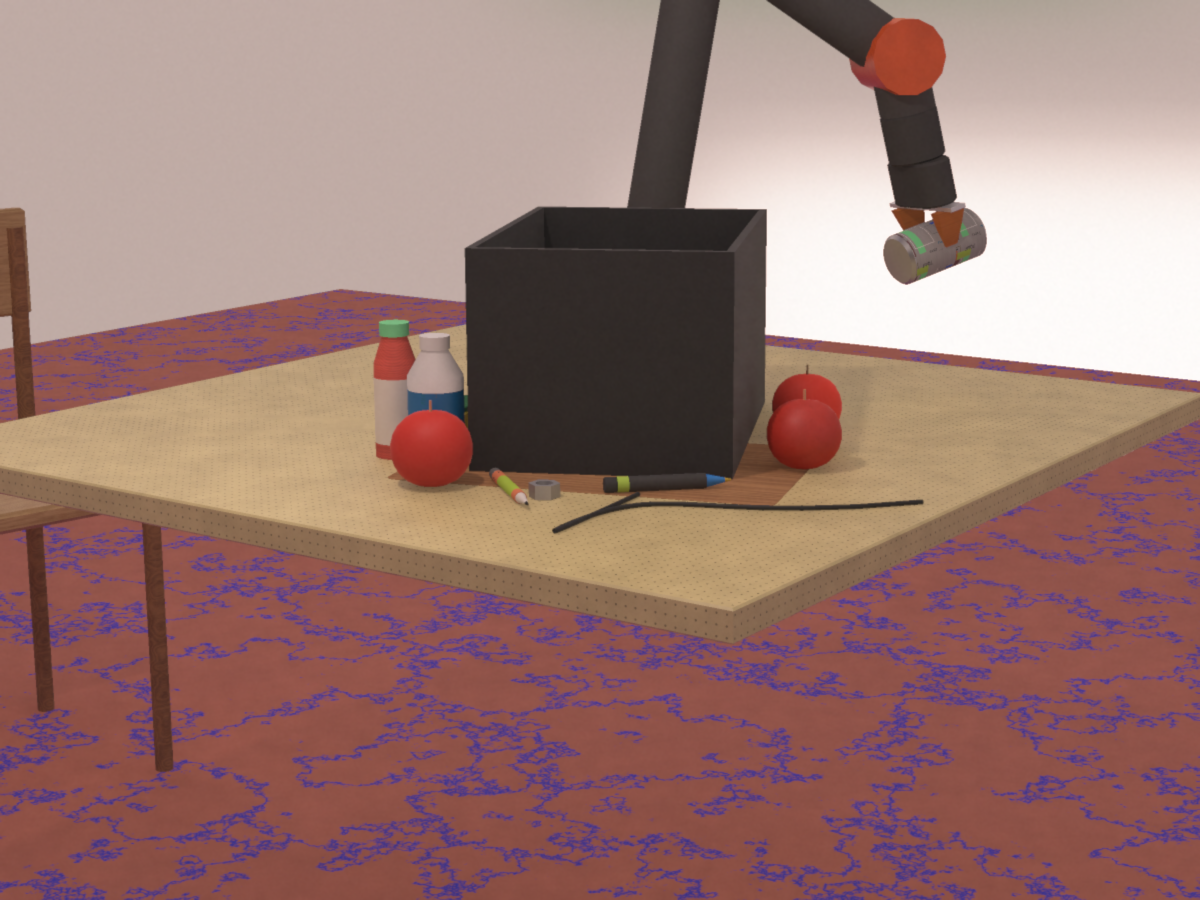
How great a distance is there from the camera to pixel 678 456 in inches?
79.70

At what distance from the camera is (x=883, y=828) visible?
3046 millimetres

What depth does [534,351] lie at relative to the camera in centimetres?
202.4

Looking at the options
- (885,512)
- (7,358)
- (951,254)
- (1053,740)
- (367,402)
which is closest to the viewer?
(885,512)

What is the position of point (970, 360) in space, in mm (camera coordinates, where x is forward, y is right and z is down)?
(6757, 1194, -288)

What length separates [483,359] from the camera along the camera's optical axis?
2034mm

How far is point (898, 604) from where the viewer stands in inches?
162.73

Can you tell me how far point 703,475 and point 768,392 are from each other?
48.6 centimetres

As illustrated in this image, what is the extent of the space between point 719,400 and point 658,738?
149.8 cm

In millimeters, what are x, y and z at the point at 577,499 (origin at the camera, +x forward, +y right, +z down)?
(1948, -21, 46)

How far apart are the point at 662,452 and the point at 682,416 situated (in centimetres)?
4.1

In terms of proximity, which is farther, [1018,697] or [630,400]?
[1018,697]

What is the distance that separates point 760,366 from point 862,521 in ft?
1.564

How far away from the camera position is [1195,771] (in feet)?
10.689

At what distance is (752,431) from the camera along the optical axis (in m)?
2.232

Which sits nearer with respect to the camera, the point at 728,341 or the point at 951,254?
the point at 728,341

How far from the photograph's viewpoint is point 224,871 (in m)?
2.911

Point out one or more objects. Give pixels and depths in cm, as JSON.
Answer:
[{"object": "bottle", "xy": [391, 382], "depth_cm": 209.5}, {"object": "marker", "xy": [660, 482], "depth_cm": 197.0}]
